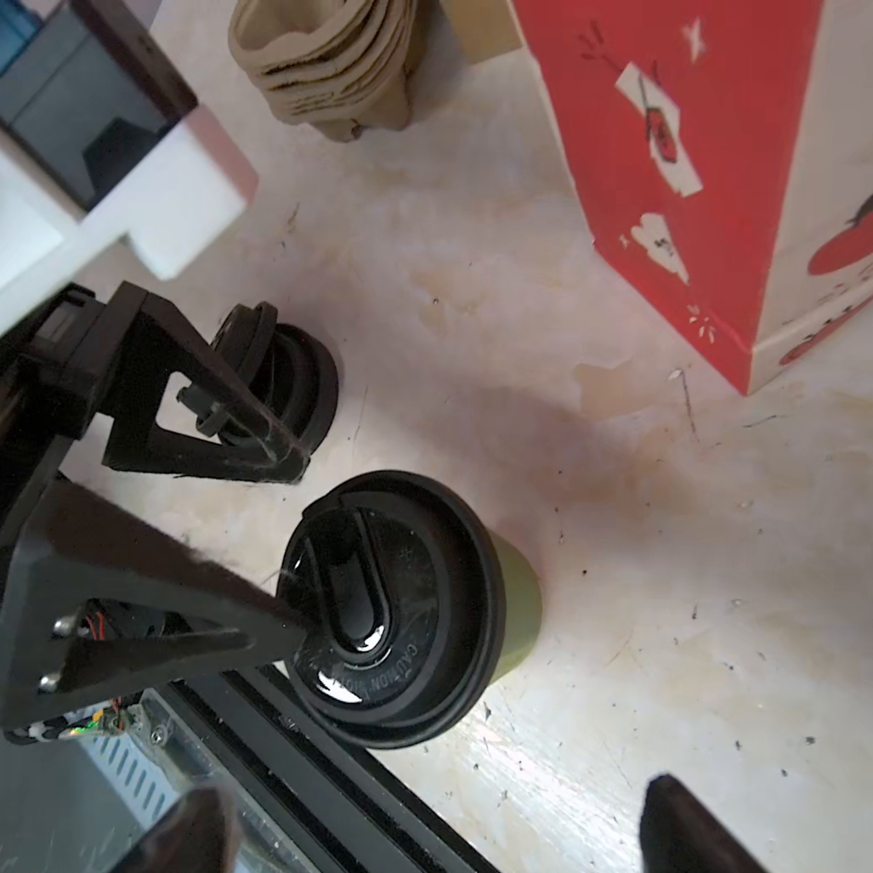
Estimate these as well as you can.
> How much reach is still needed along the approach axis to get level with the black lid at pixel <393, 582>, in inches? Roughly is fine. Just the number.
4
